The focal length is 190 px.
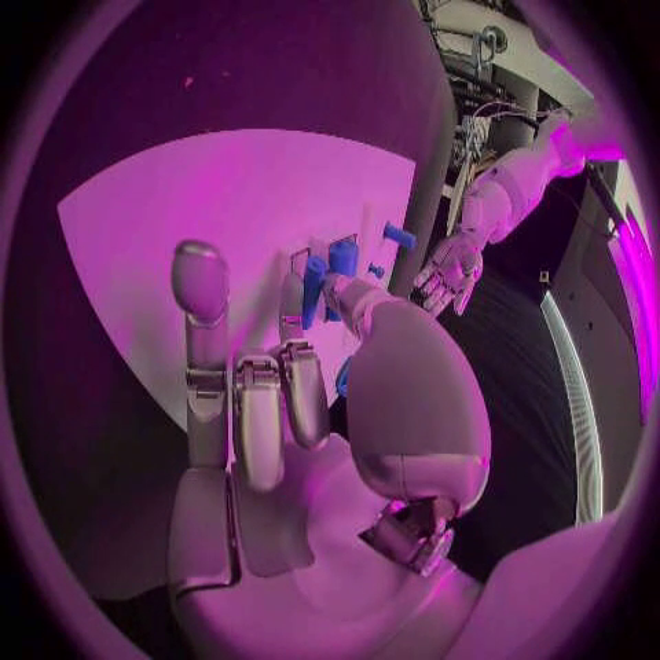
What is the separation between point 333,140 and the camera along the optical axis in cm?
11.8

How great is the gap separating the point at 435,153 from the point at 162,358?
1.802 ft

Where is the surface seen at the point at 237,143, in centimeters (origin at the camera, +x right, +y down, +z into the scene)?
(-4.8, -7.9, 7.3)

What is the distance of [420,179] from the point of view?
0.30 metres

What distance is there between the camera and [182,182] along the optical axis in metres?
0.06

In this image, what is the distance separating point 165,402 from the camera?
0.09m

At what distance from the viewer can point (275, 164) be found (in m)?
0.10

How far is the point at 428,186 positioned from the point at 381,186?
11.24 inches

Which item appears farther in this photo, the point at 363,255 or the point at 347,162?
the point at 363,255

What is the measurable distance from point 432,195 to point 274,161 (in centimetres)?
51.2

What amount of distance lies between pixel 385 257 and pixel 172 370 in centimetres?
29.4

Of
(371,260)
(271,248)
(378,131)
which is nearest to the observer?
(271,248)

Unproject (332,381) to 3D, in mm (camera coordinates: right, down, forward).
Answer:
(10, 75, 326)

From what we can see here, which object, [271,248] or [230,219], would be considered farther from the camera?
[271,248]

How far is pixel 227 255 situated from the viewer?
96 millimetres

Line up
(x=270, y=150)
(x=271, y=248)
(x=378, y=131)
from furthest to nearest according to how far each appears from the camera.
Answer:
(x=378, y=131) → (x=271, y=248) → (x=270, y=150)

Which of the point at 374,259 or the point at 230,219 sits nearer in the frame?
the point at 230,219

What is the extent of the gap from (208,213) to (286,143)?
0.06 metres

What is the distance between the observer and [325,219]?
0.15 m

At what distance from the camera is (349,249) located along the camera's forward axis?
0.15 metres

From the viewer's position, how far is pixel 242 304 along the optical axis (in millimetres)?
118

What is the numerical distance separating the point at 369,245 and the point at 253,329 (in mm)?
160

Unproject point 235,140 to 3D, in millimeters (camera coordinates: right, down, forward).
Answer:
(-48, -80, 72)
